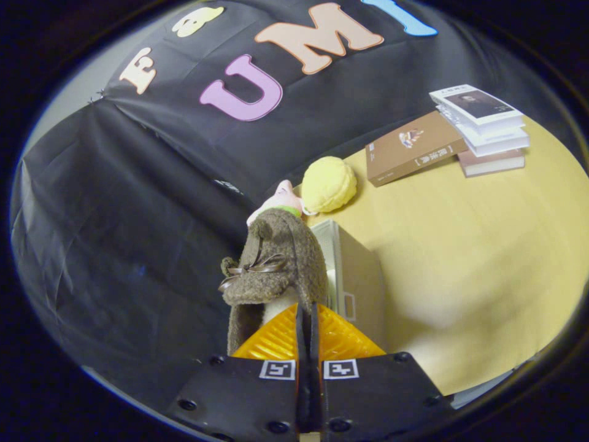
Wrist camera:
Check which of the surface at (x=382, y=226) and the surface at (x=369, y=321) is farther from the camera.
The surface at (x=382, y=226)
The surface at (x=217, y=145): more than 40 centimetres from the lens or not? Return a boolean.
True
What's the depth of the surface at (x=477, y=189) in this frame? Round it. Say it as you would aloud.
Twenty-eight centimetres
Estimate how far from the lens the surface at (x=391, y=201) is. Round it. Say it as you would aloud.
Forty-three centimetres
